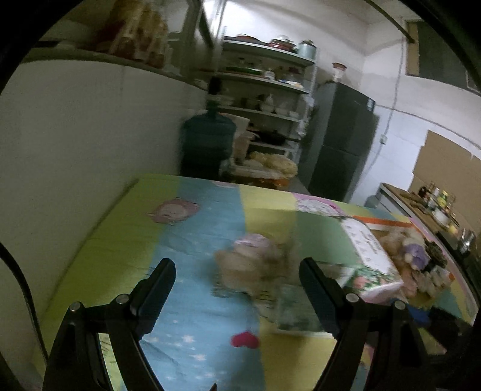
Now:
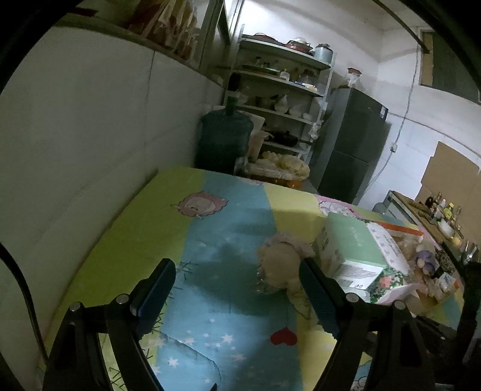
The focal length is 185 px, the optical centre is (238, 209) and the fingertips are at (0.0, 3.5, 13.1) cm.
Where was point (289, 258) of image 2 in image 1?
[255, 260]
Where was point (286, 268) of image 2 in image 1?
[252, 270]
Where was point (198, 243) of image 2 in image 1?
[168, 248]
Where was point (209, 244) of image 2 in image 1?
[179, 249]
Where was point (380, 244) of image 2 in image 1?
[356, 242]
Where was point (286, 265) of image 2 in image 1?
[251, 268]
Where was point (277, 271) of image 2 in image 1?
[242, 273]
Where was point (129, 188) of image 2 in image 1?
[108, 199]
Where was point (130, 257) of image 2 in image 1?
[108, 263]
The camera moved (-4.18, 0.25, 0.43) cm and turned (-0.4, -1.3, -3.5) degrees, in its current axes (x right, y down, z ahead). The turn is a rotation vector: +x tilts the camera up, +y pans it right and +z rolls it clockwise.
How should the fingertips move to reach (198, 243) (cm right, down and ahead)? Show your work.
In image 1: (168, 248)
Lens distortion: too large to triangulate
Estimated depth ≈ 23.1 cm
Right of the camera ≈ -5.2 cm
Down from the camera ≈ 4.3 cm
Offset = (right, down, depth) − fingertips = (-5.2, 4.3, 23.1) − (0.0, 3.5, 13.1) = (-5.2, 0.8, 10.0) cm
Between the fingers? no
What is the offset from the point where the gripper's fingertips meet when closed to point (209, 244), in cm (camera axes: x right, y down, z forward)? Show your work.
In image 1: (179, 249)
Lens distortion: too large to triangulate
Estimated depth ≈ 23.3 cm
Right of the camera = (x − centre x) × depth / focal length = (209 − 238) × 23.3 / 185 = -3.7 cm
Down from the camera = (y − centre y) × depth / focal length = (244 − 209) × 23.3 / 185 = 4.4 cm
Offset = (right, down, depth) − fingertips = (-3.7, 4.4, 23.3) − (0.0, 3.5, 13.1) = (-3.7, 0.9, 10.2) cm
Between the fingers? no
